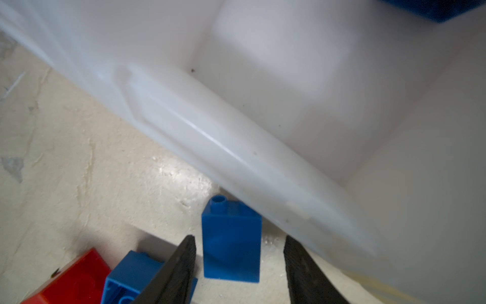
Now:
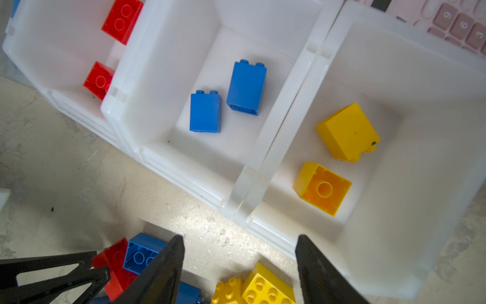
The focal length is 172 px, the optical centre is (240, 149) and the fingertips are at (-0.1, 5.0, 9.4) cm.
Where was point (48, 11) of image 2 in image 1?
out of view
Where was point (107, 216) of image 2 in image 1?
[64, 212]
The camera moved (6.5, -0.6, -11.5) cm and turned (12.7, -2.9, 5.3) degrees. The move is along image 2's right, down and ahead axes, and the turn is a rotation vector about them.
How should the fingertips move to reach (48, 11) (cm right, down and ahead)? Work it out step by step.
Match in image 1: out of view, so can't triangulate
Depth by eye ≈ 15.6 cm
Right of the camera ≈ -17.5 cm
Down from the camera ≈ -11.8 cm
Offset = (right, down, depth) - fingertips = (-17.5, -11.8, 15.6) - (-0.1, 5.0, 9.4) = (-17.4, -16.8, 6.2) cm
Would the fingertips close on that exact spot? no
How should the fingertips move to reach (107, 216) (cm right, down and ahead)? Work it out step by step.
Match in image 1: (64, 212)
Lens distortion: small
Without the rotation = (64, 212) rotated by (-12.7, 2.9, -5.3) degrees = (69, 273)
Parallax in y = 273 - 216 = 57 px
Pixels from centre = 273 - 149 = 124 px
Depth = (focal length × move down - pixels from centre × move ahead) / parallax = (172 × (-0.6) - 124 × (-11.5)) / 57 = (-103.2 - (-1426)) / 57 = 1322.8 / 57 = 23.2 cm
Right of the camera ≈ -18.0 cm
Down from the camera ≈ 8.5 cm
Offset = (right, down, depth) - fingertips = (-18.0, 8.5, 23.2) - (-0.1, 5.0, 9.4) = (-17.9, 3.5, 13.8) cm
Would the fingertips close on that exact spot? no
